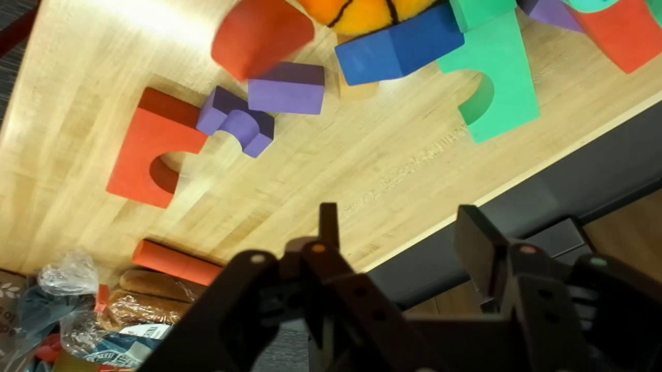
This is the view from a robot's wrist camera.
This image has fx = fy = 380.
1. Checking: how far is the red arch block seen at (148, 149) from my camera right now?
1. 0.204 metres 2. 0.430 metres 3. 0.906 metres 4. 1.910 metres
2
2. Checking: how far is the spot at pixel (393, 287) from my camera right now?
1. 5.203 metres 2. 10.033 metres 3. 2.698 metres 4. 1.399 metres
3
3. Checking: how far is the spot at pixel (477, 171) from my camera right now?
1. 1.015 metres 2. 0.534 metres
2
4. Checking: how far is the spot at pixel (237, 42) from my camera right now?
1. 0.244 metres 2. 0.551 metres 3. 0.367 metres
3
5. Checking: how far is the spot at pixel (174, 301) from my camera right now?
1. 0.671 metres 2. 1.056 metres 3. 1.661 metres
1
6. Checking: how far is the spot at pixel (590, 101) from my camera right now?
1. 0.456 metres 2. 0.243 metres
1
